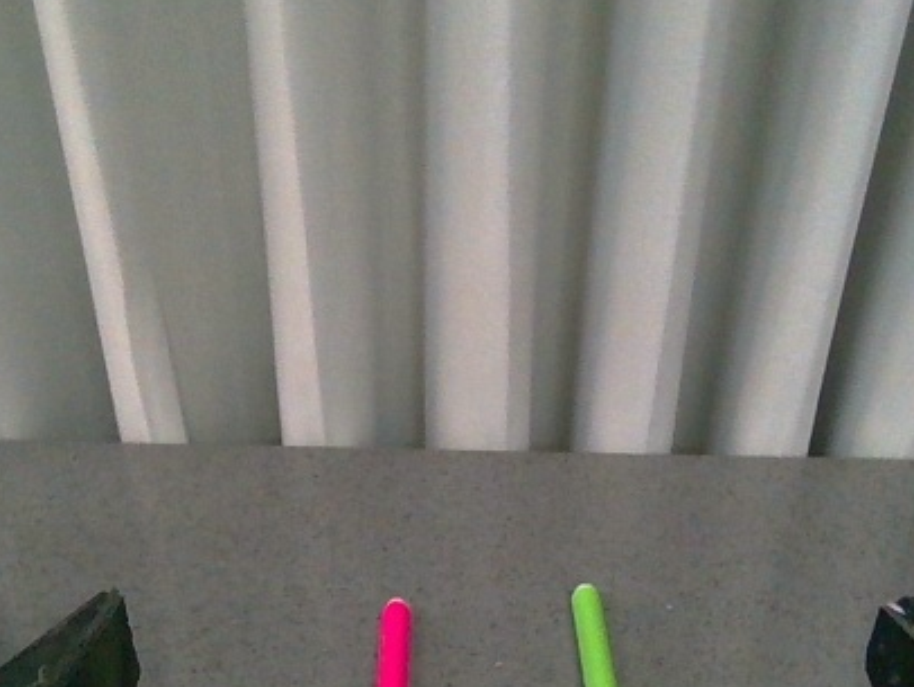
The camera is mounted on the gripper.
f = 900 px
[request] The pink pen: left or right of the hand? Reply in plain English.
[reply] Compared with the jaws, the pink pen is off to the left.
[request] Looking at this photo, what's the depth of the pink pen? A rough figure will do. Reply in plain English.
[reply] From the look of it, the pink pen is 18 in from the camera.
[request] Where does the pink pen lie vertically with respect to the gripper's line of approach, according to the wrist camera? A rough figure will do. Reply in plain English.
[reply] For the arm to point straight at the pink pen, its up/down shift in the gripper's own frame is 10 in down.
